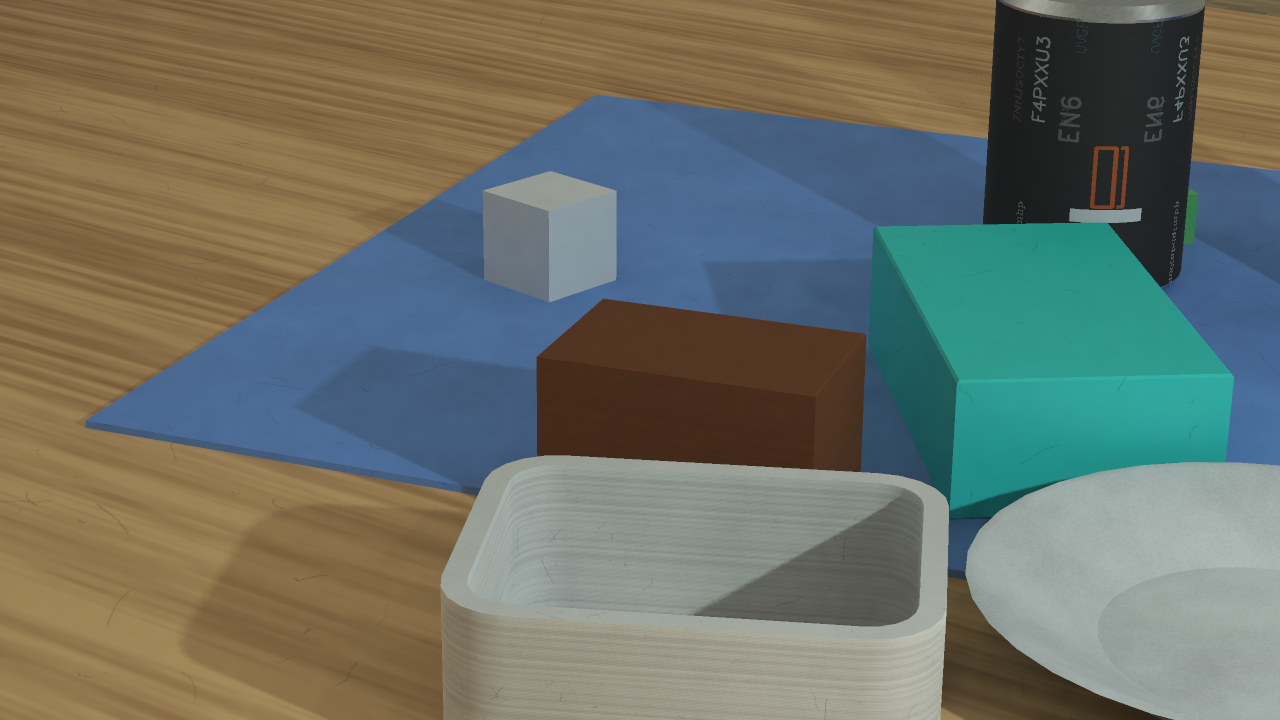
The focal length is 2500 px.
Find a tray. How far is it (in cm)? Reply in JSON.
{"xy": [695, 569], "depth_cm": 66.5}
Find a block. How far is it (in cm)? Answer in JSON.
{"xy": [702, 390], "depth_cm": 69.6}
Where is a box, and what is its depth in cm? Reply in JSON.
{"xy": [1037, 359], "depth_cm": 73.2}
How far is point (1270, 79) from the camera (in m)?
1.216
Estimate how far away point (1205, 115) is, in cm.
115.4
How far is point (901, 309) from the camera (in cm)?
80.0
